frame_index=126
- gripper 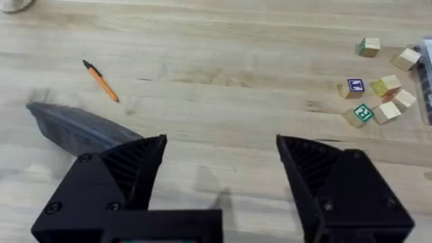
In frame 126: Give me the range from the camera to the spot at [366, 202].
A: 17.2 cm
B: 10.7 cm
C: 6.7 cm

B

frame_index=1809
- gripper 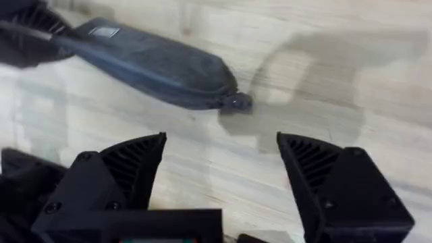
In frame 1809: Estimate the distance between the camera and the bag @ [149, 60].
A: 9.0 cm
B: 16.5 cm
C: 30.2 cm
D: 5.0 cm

C

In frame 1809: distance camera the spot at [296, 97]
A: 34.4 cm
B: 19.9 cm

A

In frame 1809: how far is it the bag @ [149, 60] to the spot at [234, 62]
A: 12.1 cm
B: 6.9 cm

A

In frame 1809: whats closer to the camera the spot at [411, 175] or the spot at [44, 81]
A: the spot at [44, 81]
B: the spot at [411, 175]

B

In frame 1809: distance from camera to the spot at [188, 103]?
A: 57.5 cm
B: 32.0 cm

B

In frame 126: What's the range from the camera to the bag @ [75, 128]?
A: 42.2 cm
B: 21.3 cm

A

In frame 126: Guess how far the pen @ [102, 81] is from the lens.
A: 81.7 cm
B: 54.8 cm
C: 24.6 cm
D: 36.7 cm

B

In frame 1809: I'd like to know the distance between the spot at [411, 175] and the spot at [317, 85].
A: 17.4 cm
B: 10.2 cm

A

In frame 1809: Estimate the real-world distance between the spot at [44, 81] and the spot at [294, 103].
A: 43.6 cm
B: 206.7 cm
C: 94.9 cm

A

